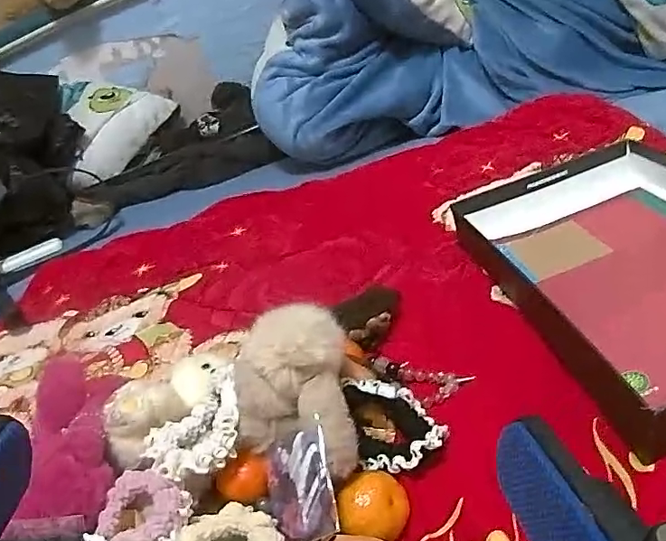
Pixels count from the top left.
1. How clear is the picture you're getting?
It is somewhat soft and grainy, but the main items can be made out.
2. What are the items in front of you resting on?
A red patterned blanket
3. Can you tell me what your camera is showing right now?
I see a pile of plush toys, scrunchies and orange fruit on a red patterned blanket, with an open dark-edged box to the right and a blue blanket and other fabric items behind.
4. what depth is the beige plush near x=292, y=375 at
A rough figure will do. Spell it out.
Eleven inches.
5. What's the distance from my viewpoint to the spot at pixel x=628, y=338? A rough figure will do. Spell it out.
Twelve inches.
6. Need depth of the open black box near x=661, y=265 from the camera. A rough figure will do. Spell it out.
Fourteen inches.
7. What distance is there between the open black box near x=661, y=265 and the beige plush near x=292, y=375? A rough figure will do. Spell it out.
Eleven inches.
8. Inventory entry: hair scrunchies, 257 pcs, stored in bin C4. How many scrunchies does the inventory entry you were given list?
257 pcs
